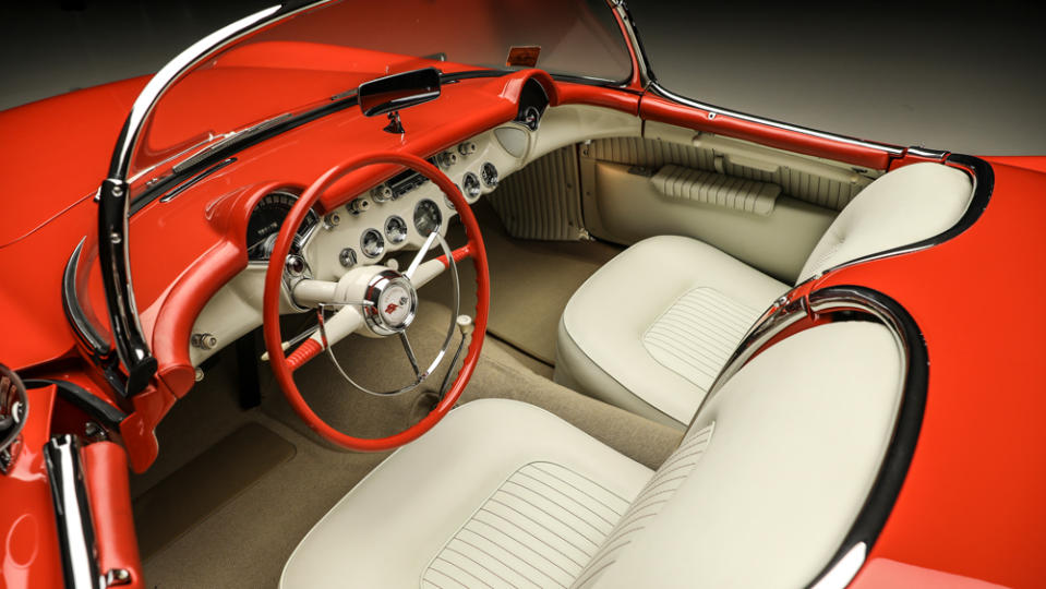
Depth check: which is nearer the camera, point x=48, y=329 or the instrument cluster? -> point x=48, y=329
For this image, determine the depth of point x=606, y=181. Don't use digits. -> seven feet
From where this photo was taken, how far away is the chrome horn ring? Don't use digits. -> four feet
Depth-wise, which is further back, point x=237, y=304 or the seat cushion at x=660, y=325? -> the seat cushion at x=660, y=325
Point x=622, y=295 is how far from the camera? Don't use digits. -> six feet
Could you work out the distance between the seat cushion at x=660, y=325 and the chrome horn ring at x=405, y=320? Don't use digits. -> two feet
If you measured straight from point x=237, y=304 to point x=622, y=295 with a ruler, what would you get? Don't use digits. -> three feet
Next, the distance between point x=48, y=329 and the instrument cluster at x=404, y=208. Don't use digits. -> two feet
